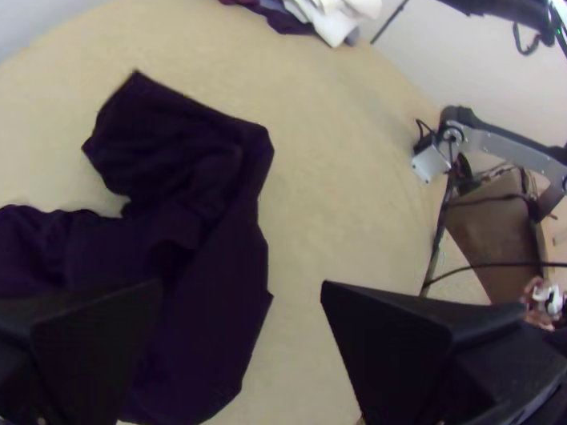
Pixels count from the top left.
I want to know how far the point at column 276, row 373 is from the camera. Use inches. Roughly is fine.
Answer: 10 inches.
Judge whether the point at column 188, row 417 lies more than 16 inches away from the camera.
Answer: No.
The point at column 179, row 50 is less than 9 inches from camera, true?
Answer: No.
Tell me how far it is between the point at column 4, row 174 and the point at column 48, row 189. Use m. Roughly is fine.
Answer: 0.08 metres.
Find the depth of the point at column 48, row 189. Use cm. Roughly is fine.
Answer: 22 centimetres.
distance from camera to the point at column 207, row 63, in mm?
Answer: 364 millimetres.
